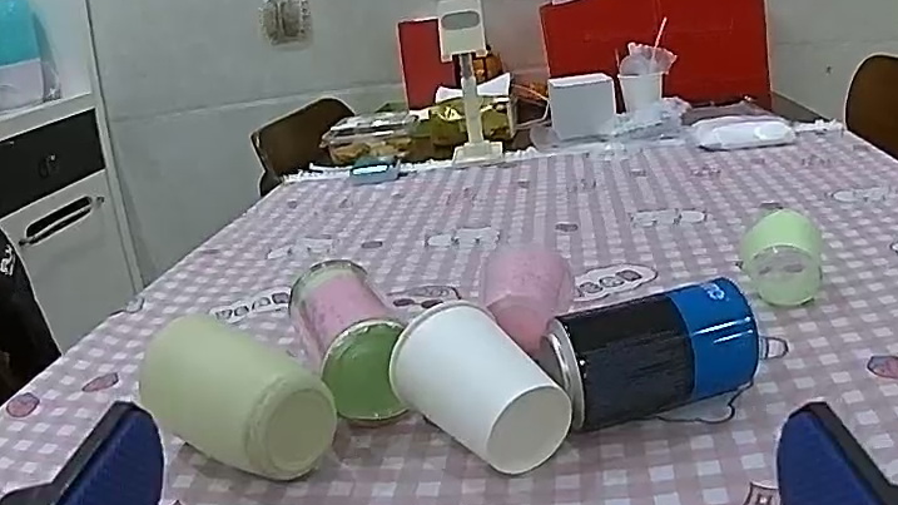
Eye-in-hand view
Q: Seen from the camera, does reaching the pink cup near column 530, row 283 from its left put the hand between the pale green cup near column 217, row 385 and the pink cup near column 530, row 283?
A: Yes.
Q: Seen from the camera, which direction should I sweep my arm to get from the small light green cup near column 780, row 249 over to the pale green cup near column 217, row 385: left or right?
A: Left.
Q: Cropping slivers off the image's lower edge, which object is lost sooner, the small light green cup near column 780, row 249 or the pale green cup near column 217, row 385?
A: The pale green cup.
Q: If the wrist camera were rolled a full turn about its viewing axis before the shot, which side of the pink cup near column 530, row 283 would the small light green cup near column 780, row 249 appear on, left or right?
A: Right.
